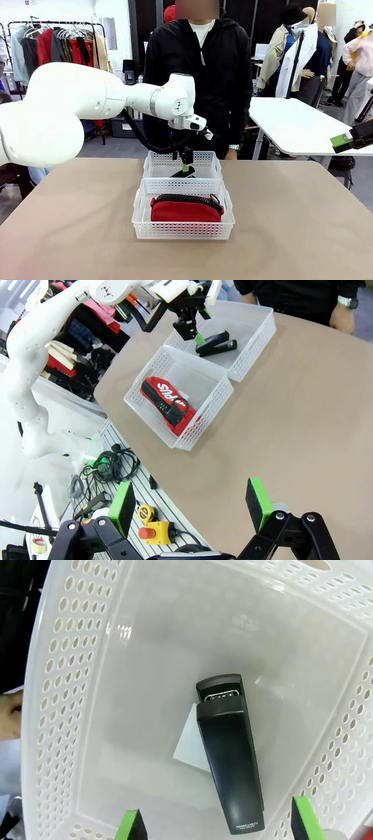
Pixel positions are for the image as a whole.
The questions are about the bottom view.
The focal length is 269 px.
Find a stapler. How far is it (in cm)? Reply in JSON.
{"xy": [229, 762], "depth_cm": 16.1}
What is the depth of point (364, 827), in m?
0.234
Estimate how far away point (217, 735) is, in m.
0.152
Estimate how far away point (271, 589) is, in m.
0.161
